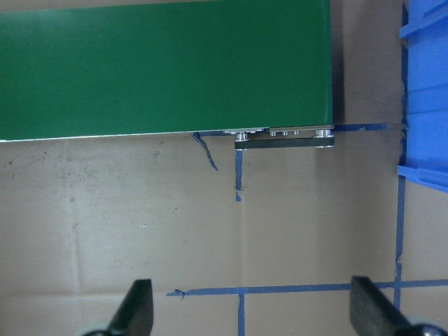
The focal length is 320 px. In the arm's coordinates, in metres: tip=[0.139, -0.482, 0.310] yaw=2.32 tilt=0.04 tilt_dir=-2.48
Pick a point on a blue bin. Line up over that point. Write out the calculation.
Blue bin: at (425, 167)
Spot straight below the gripper: (233, 196)
Offset right in the picture ≈ 0.243 m
Offset up in the picture ≈ 0.042 m
Picture right, in the arm's axes = (cos(yaw), sin(yaw)) = (cos(2.32), sin(2.32)) = (-0.681, 0.732)
Picture up, in the arm's axes = (-sin(yaw), cos(yaw)) = (-0.732, -0.681)
Move = offset right * picture right + offset up * picture up = 0.243 * (-0.681, 0.732) + 0.042 * (-0.732, -0.681) = (-0.196, 0.149) m
Target = tip + move = (0.139, -0.482) + (-0.196, 0.149) = (-0.057, -0.333) m
Length of the move = sqrt((-0.196)^2 + 0.149^2) = 0.246 m
Lined up before moving (within 0.02 m)? 0.246 >= 0.02, so no
